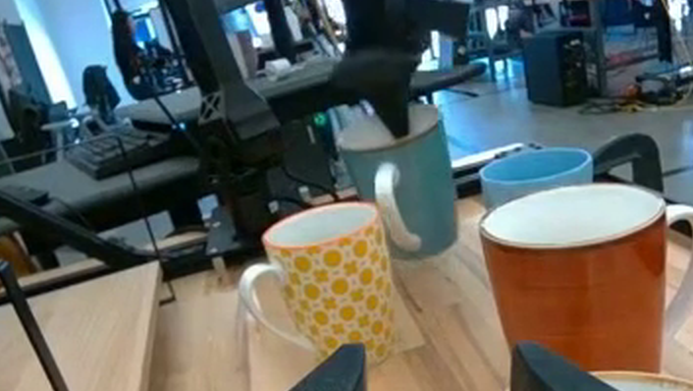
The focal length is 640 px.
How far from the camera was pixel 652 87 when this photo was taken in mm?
4178

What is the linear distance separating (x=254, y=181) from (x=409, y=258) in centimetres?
23.1

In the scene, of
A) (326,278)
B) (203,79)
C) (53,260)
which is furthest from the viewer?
(53,260)

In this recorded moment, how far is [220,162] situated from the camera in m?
0.722

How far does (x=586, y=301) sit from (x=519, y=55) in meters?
4.741

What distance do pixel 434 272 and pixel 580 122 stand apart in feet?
11.579

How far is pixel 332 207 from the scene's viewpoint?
1.605 feet

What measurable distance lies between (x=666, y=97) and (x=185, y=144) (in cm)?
392.0

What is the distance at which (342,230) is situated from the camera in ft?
1.578

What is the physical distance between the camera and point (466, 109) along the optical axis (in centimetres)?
493.5

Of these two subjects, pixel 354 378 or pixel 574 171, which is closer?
pixel 354 378

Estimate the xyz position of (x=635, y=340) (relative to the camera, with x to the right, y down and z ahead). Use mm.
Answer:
(149, 75, 314)

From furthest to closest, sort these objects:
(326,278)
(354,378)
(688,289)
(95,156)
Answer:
1. (95,156)
2. (326,278)
3. (688,289)
4. (354,378)

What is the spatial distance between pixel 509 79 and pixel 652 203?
484.0 cm

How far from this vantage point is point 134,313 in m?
0.550

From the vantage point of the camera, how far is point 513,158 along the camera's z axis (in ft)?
1.792

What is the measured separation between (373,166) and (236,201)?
0.843 feet

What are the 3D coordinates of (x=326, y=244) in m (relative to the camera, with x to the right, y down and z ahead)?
(-0.012, 0.033, 0.417)

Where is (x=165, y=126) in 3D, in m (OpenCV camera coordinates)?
(-0.294, -0.110, 1.083)

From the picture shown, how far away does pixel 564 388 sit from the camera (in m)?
0.082

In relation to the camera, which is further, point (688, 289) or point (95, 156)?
point (95, 156)

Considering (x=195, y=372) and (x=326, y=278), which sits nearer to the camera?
(x=326, y=278)

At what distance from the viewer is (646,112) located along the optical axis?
4129 mm
